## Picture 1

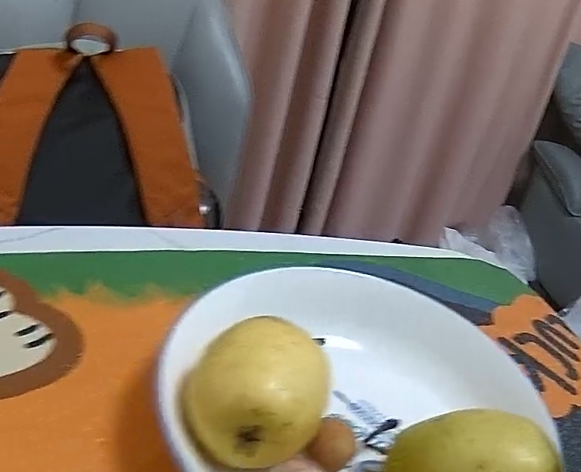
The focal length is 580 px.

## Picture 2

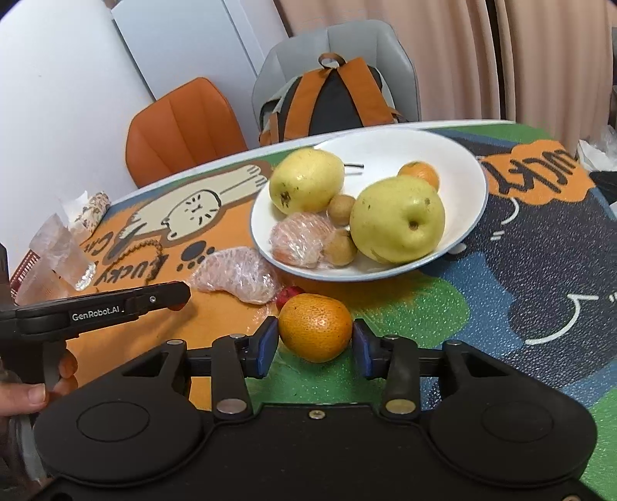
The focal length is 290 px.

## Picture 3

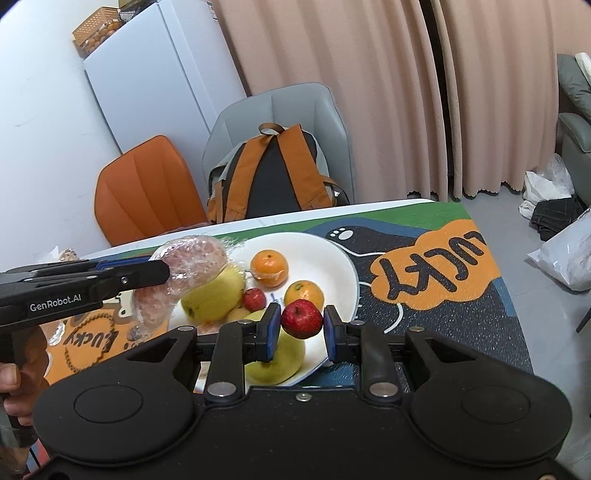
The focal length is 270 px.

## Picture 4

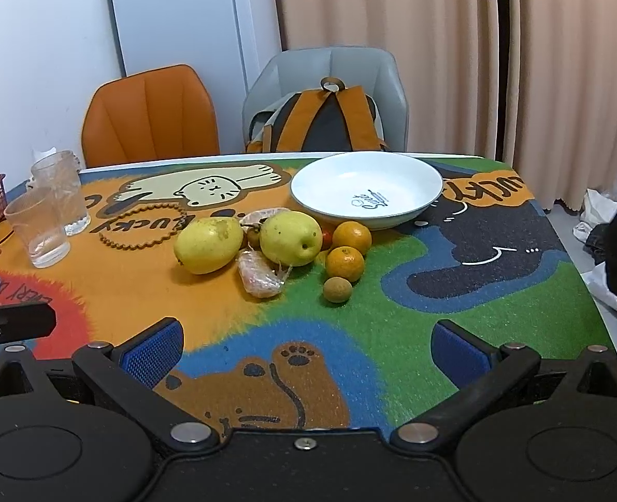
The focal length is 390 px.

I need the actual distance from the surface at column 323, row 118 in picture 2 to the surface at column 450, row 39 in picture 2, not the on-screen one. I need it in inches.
Somewhere around 39.7 in.
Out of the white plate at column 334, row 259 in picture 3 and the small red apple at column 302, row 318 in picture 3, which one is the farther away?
the white plate
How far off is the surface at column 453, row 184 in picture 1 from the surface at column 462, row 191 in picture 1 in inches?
Roughly 2.9 in in a straight line.
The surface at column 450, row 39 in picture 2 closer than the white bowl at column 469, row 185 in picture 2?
No.
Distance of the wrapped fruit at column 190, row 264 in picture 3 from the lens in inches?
Roughly 8.0 in from the viewpoint.
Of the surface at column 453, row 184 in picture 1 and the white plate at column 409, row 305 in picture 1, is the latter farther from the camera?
No.
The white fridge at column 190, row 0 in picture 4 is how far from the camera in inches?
It's about 42.6 in away.
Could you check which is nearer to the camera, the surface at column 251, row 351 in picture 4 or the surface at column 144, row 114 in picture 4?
Closer: the surface at column 251, row 351 in picture 4
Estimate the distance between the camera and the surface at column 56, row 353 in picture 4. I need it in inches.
It's 13.5 in away.
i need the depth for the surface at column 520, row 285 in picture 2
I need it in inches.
6.6 in from the camera.
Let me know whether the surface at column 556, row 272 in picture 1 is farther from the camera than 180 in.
No.
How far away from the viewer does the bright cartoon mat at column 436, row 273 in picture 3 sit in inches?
It's 10.7 in away.
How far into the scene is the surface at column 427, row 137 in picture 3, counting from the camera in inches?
Estimated at 51.4 in.
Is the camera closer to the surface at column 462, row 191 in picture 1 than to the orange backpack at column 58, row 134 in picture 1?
No.
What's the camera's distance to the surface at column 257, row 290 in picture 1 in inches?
Maybe 12.5 in.
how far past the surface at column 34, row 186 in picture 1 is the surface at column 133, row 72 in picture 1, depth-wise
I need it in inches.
by 3.4 in
